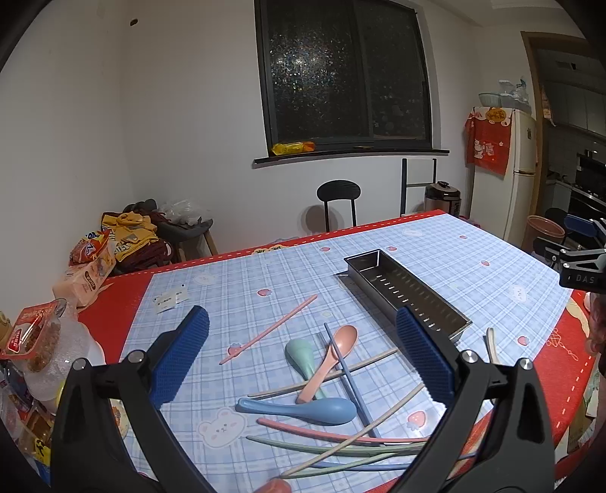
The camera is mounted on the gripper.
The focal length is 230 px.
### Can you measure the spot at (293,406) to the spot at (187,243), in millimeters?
1177 mm

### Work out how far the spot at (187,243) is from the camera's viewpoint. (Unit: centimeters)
120.7 cm

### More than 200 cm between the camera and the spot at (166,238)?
No

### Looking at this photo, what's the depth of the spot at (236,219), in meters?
1.346 m

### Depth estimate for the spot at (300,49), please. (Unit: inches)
44.4 in

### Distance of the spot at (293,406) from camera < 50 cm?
Yes

